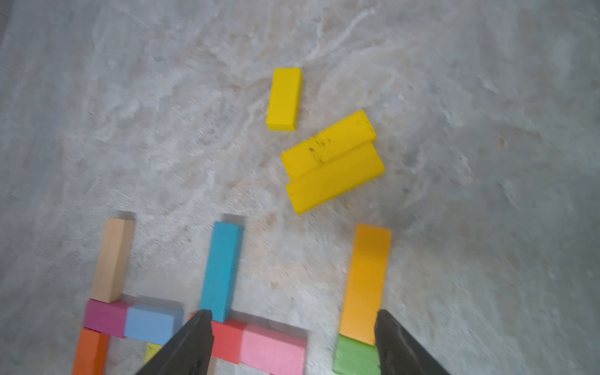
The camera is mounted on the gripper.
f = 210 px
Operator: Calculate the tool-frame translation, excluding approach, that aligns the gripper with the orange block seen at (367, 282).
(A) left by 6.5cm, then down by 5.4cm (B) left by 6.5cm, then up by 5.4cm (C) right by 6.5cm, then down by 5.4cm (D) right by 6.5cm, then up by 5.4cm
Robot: (C)
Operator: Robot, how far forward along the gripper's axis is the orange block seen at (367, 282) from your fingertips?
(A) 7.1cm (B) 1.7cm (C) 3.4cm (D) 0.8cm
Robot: (A)
